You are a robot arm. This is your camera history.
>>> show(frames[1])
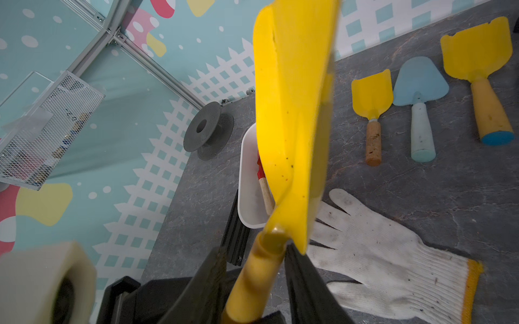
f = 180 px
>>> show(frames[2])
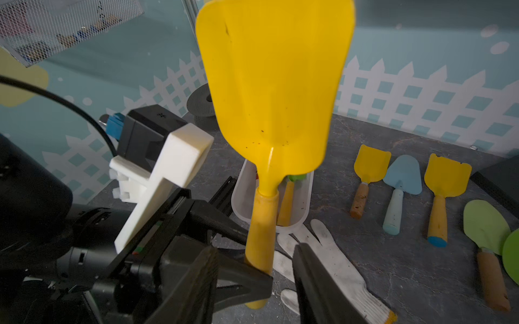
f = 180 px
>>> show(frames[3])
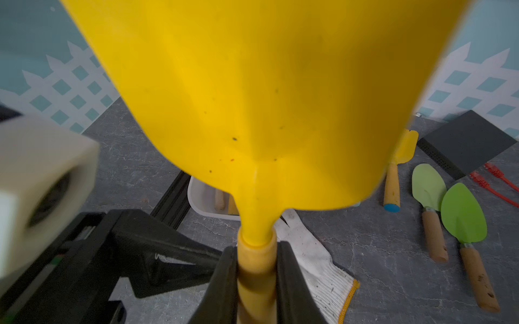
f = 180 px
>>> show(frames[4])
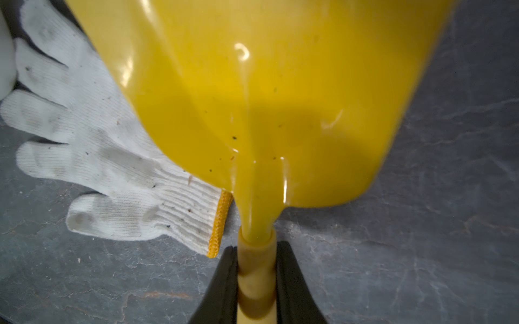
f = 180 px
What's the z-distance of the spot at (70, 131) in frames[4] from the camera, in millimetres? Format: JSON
{"result_mm": 138}

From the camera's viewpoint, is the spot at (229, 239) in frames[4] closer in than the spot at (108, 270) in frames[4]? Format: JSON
{"result": true}

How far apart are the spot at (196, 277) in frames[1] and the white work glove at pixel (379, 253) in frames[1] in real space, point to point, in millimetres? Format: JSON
{"result_mm": 283}

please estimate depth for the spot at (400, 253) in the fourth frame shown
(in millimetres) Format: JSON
{"result_mm": 103}

